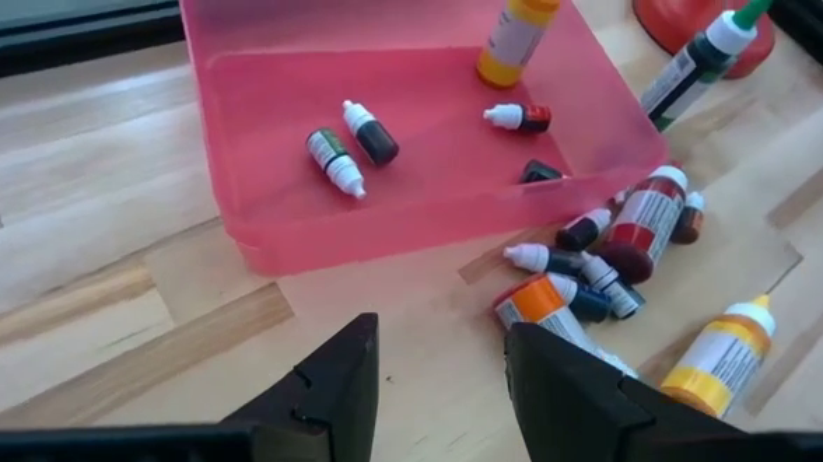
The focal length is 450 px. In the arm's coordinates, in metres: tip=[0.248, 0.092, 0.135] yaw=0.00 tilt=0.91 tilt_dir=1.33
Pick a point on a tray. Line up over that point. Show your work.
Tray: pixel (417, 167)
Going straight down, the gripper lands at: (347, 427)
Error right in the image ≈ 0.034 m
Error up in the image ≈ 0.163 m
Image right, in the arm's axes = (cos(yaw), sin(yaw)) = (cos(0.00), sin(0.00)) = (1.000, 0.000)
Image up, in the arm's axes = (-sin(yaw), cos(yaw)) = (0.000, 1.000)
Move = error right * image right + error up * image up = 0.034 * (1.000, 0.000) + 0.163 * (0.000, 1.000) = (0.034, 0.163) m
Target = tip + move = (0.248, 0.092) + (0.034, 0.163) = (0.282, 0.255) m
Distance to move = sqrt(0.034^2 + 0.163^2) = 0.167 m
Lined up before the move (within 0.02 m)? 0.167 >= 0.02, so no
